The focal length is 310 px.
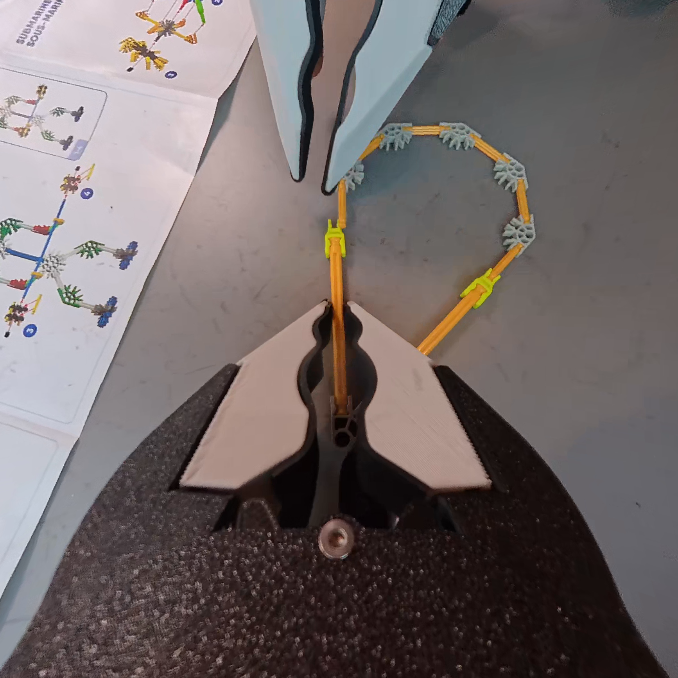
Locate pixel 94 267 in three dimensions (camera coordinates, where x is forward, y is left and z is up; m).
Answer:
(0.164, 0.126, 0.037)

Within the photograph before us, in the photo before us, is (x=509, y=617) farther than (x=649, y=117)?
No

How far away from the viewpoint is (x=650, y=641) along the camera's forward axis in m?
0.123

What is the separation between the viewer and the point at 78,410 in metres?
0.150

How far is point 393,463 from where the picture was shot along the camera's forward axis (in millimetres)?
68

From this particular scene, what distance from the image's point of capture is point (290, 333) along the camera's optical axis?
0.364 feet

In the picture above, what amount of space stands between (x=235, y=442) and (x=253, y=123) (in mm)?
182

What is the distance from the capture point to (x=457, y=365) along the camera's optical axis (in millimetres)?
148

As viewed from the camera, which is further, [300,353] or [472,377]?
[472,377]

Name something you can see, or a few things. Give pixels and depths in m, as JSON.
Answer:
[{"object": "white instruction sheet", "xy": [88, 215], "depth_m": 0.170}, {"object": "dark grey connector", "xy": [343, 422], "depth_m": 0.143}]

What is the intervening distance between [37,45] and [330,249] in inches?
8.86

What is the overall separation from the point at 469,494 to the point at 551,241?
150 millimetres

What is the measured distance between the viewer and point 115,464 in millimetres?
144

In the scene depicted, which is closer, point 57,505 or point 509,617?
point 509,617

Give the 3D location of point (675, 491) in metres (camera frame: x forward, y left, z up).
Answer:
(0.134, -0.144, -0.065)

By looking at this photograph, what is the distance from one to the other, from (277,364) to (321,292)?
0.069m

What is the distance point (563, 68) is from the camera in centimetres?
17.8

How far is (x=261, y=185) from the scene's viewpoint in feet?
0.561
